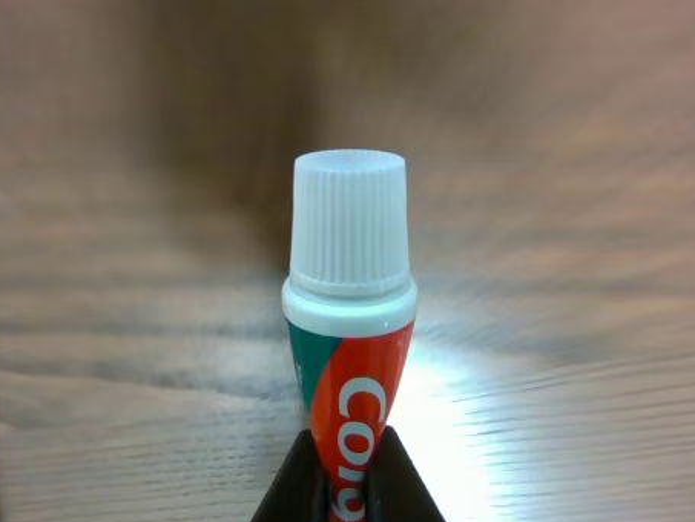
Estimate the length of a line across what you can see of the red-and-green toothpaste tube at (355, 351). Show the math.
Real span: about 1.7 cm
Edge pixels: (293, 351), (407, 351)
Span in pixels = 407 - 293 = 114 px
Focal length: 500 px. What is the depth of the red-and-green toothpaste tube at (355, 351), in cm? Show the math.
Distance = focal length * real span / span in pixels = 500 * 1.7 / 114 = 7.5 cm
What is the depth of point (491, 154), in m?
0.131
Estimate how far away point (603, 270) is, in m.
0.141
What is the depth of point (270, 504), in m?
0.065
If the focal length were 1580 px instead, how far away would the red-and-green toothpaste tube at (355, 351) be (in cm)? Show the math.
Distance = focal length * real span / span in pixels = 1580 * 1.7 / 114 = 23.6 cm
